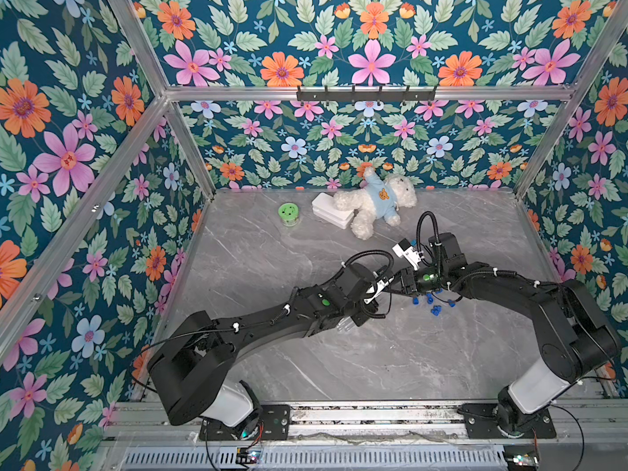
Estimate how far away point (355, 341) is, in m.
0.88
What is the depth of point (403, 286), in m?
0.80
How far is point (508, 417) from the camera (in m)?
0.66
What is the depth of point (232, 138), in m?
1.09
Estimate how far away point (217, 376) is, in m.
0.43
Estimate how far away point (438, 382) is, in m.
0.81
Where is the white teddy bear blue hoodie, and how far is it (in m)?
(382, 198), 1.095 m
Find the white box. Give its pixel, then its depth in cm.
(324, 207), 111.8 cm
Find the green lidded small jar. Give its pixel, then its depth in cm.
(289, 213), 110.2 cm
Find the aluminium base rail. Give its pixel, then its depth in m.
(129, 421), 0.771 m
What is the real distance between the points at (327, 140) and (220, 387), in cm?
82.7
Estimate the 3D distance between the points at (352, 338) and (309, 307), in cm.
34.2
